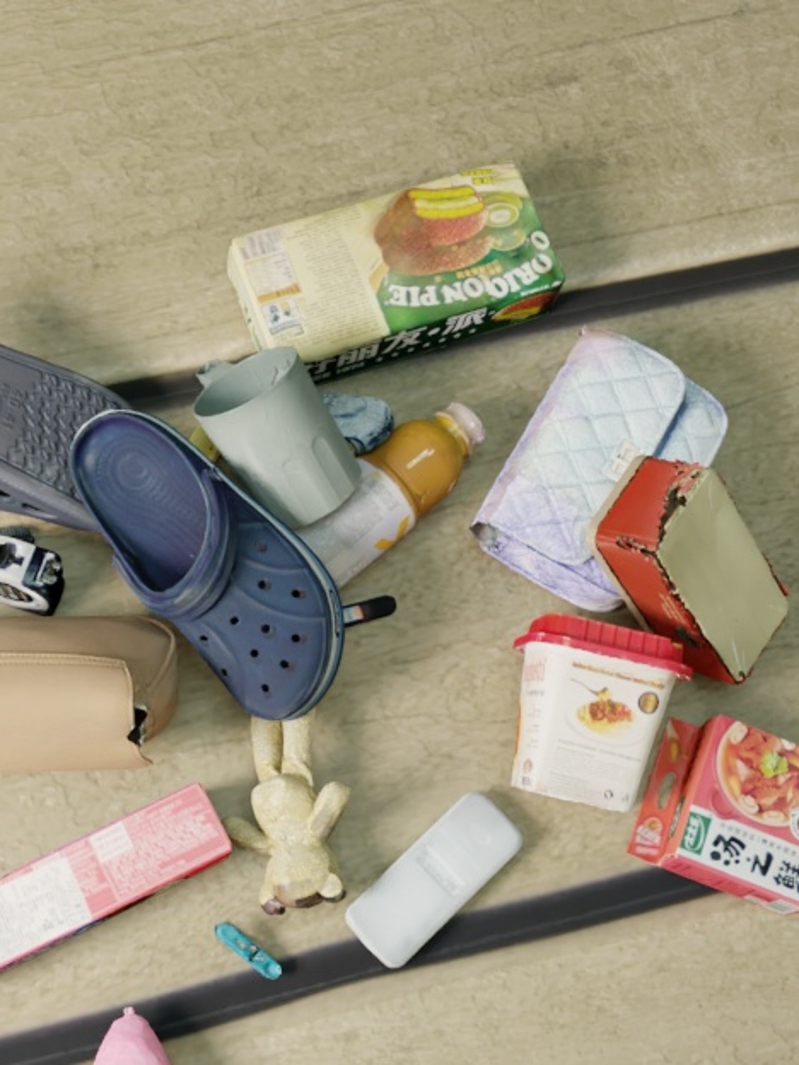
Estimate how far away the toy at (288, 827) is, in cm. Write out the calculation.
Edges: (289, 720), (279, 915)
Actual size parallel to the image plane ≈ 13.7 cm
Size in pixels = √((289 - 279)² + (915 - 720)²) = 195 px
Focal length ≈ 1570 px
Depth = focal length · actual size / size in pixels = 1570 · 13.7 / 195 = 110.3 cm
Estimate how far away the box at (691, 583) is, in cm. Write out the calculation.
Edges: (626, 471), (750, 675)
Actual size parallel to the image plane ≈ 16.9 cm
Size in pixels = √((750 - 626)² + (675 - 471)²) = 239 px
Depth = focal length · actual size / size in pixels = 1570 · 16.9 / 239 = 111.0 cm
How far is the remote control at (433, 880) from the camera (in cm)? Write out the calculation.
Edges: (500, 810), (364, 947)
Actual size parallel to the image plane ≈ 13.7 cm
Size in pixels = √((500 - 364)² + (947 - 810)²) = 193 px
Depth = focal length · actual size / size in pixels = 1570 · 13.7 / 193 = 111.4 cm
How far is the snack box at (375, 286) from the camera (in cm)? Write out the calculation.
Edges: (245, 320), (545, 228)
Actual size parallel to the image plane ≈ 24.3 cm
Size in pixels = √((545 - 245)² + (320 - 228)²) = 314 px
Depth = focal length · actual size / size in pixels = 1570 · 24.3 / 314 = 121.5 cm
